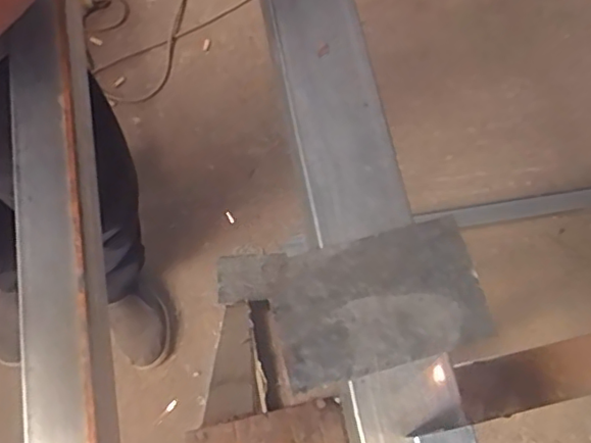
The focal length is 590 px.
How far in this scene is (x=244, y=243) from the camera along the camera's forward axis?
1.27 meters

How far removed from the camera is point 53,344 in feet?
1.28

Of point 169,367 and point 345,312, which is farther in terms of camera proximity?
point 169,367

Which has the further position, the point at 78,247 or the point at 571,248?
the point at 571,248

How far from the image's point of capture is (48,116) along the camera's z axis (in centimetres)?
44.4

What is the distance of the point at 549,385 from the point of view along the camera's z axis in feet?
1.61

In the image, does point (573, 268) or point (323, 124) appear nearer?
point (323, 124)

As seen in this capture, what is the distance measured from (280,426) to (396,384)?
0.387 feet

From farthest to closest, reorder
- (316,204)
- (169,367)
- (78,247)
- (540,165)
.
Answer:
(540,165), (169,367), (316,204), (78,247)

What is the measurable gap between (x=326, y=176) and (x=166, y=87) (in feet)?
3.31

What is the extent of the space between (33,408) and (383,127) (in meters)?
0.32

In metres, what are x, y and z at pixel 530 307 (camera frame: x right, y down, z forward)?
(0.484, 0.178, 1.177)

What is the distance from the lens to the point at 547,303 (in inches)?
46.09

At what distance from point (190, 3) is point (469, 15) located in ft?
2.28

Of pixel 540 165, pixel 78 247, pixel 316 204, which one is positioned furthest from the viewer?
pixel 540 165

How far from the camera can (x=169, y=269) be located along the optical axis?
49.22 inches

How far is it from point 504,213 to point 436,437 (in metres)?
0.94

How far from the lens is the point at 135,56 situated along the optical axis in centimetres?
141.4

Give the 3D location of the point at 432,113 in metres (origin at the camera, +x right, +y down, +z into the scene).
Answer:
(0.312, -0.246, 1.316)

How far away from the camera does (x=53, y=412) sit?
377 millimetres

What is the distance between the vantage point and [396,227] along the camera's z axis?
17.87 inches

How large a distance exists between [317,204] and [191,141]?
0.93 m

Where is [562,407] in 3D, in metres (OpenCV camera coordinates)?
(0.524, 0.365, 1.114)
